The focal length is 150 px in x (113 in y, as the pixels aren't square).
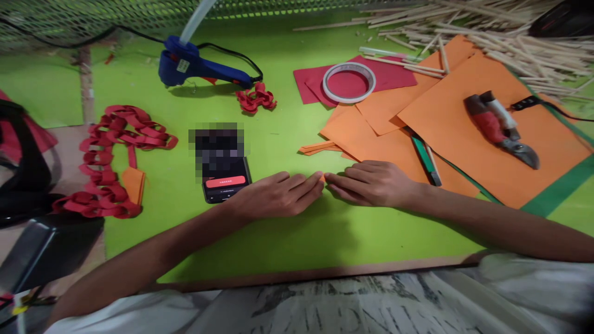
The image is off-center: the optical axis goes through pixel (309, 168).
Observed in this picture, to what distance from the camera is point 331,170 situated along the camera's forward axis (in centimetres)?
25.7

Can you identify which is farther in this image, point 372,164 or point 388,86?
point 388,86

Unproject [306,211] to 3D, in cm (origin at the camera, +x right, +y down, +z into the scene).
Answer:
(-0.5, 9.8, 24.9)

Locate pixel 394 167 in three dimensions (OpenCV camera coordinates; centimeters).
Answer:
(12.0, -0.2, 20.7)

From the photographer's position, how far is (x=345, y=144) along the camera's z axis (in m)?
0.253

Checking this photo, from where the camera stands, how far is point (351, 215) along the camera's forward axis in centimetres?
25.1

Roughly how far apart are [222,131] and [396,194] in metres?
0.298

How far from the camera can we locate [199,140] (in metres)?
0.248

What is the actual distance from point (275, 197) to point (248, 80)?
26.1 cm

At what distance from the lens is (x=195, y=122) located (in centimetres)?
24.9

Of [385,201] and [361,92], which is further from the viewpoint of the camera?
[361,92]

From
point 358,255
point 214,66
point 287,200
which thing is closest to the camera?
point 287,200

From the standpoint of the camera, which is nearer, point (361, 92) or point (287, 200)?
point (287, 200)

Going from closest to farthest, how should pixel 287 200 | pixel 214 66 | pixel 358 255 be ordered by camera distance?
pixel 287 200
pixel 214 66
pixel 358 255

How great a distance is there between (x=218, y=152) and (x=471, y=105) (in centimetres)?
44.7

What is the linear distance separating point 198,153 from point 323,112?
23.6cm

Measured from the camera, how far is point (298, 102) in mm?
263

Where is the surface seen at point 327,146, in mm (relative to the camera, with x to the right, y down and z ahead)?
(31, -50, 252)

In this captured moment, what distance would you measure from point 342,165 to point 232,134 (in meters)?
0.200

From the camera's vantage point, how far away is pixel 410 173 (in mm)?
260

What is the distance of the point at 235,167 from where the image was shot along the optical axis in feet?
0.805

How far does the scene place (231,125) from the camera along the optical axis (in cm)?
24.7

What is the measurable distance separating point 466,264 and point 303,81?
0.512 m
